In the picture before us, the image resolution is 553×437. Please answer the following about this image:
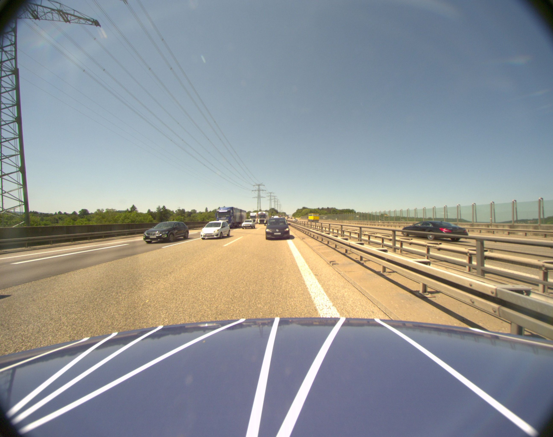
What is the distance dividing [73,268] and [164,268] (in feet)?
11.8

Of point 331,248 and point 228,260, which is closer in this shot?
point 228,260

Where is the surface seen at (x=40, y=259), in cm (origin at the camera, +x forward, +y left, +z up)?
(931, 1138, -188)

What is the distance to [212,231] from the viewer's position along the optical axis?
15.5 metres

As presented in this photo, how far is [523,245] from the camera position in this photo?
9269 millimetres

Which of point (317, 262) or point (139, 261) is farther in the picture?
point (139, 261)

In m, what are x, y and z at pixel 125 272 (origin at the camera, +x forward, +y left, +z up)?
(6.53, 5.11, -1.74)

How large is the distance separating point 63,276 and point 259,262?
6.31m

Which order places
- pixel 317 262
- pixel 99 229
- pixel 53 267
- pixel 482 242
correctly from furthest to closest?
pixel 99 229 → pixel 482 242 → pixel 53 267 → pixel 317 262

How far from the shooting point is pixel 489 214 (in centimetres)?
2208

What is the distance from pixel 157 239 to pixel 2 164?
3863cm

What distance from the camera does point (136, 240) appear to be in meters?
17.9

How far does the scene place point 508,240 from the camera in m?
9.54

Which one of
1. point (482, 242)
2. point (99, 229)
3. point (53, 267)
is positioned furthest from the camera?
point (99, 229)

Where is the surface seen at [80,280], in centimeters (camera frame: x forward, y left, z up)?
(576, 586, -178)

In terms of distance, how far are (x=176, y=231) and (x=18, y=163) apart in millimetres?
36419

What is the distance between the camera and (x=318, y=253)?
8.43 m

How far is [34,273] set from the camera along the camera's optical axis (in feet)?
22.1

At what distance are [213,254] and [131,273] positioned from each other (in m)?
3.45

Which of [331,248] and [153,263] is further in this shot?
[331,248]

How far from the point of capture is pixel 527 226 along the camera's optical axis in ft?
61.1

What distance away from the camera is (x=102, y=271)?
6.80 meters

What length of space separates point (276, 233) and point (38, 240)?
15379 mm
